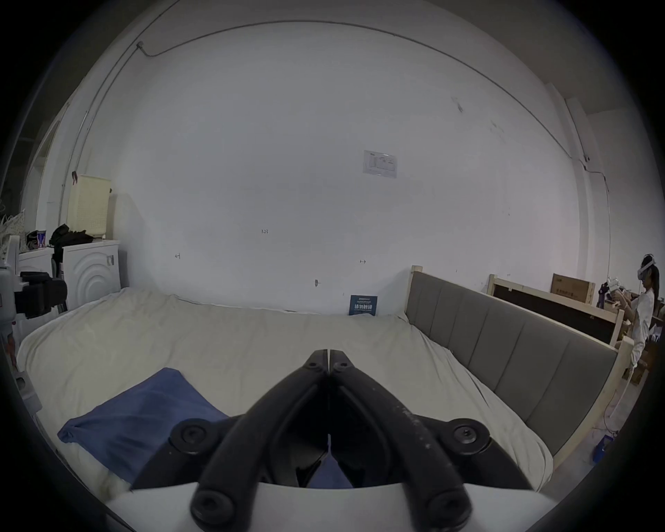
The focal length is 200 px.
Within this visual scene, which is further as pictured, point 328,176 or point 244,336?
point 328,176

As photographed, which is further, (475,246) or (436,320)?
(475,246)

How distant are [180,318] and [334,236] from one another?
3.212 ft

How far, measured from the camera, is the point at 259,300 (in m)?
1.18

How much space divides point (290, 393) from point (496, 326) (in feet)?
2.28

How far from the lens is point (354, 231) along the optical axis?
118.6 cm

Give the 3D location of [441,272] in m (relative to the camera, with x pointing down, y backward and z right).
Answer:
(0.039, -1.281, 0.783)

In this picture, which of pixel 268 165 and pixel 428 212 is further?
pixel 428 212

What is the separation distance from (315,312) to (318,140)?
1.10m

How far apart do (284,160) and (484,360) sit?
4.596 ft

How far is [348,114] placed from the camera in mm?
1071

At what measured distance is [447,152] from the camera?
46.00 inches

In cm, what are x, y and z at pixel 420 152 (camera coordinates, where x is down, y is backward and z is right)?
(-80.8, -115.3, 61.7)

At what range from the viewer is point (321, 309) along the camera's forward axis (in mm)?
1225

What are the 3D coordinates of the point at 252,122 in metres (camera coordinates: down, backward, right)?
(-0.964, -1.016, -0.537)

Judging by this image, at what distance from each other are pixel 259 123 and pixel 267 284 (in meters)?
1.08

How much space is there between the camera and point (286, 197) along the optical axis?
3.669 feet

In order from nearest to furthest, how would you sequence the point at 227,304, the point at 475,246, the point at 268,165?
the point at 268,165
the point at 227,304
the point at 475,246

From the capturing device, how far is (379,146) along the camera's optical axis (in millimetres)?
1125

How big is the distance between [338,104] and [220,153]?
861mm

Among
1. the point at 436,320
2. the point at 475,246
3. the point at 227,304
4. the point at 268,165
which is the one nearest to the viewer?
the point at 436,320

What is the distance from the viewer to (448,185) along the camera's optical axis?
1.20 m

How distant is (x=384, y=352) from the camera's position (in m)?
0.73
